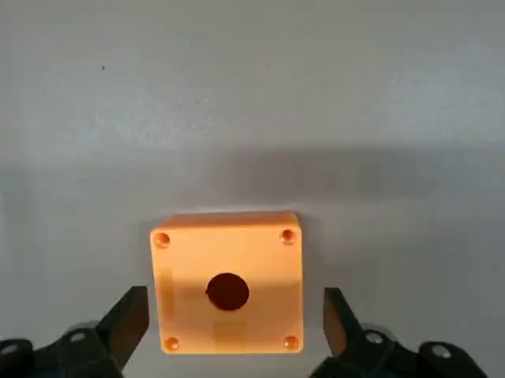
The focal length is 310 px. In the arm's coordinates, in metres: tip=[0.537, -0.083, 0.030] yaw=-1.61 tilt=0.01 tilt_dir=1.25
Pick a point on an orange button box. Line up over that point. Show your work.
Orange button box: at (227, 279)
Spot straight below the gripper: (238, 288)
Gap right in the picture ≈ -0.005 m
Gap up in the picture ≈ 0.005 m
Picture right, in the arm's axes = (cos(yaw), sin(yaw)) = (cos(-1.61), sin(-1.61)) = (-0.039, -0.999)
Picture up, in the arm's axes = (-sin(yaw), cos(yaw)) = (0.999, -0.039)
Move = gap right · picture right + gap up · picture up = -0.005 · (-0.039, -0.999) + 0.005 · (0.999, -0.039) = (0.005, 0.005) m
Target = tip + move = (0.537, -0.083) + (0.005, 0.005) = (0.542, -0.078) m
Distance to move = √(0.005² + 0.005²) = 0.007 m
Lined up to begin with (within 0.02 m)? 0.007 < 0.02, so yes
